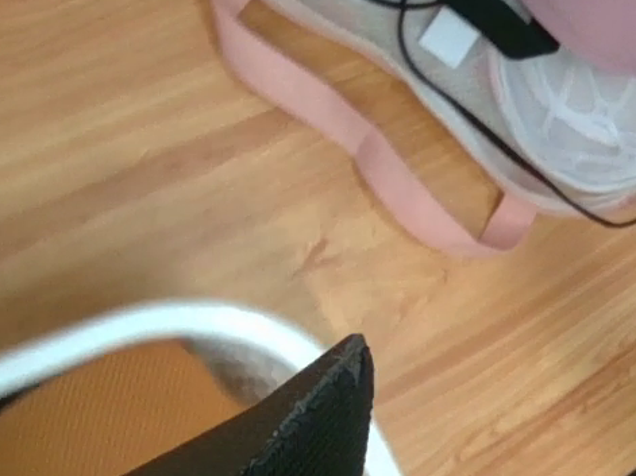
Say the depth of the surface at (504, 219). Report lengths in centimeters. Depth: 44.7 cm.
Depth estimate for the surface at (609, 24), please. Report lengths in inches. About 17.1 in.
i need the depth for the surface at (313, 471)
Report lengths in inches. I'd say 4.3 in.
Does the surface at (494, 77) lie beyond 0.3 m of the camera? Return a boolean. True
